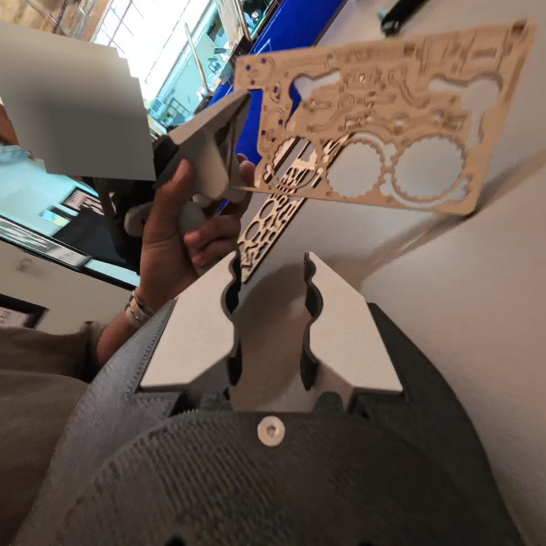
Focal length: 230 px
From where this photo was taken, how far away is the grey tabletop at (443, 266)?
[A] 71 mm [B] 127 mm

[B] 127 mm

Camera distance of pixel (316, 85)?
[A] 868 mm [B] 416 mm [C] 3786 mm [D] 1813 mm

[B] 416 mm

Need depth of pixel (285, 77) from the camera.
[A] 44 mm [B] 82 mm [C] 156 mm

[C] 156 mm

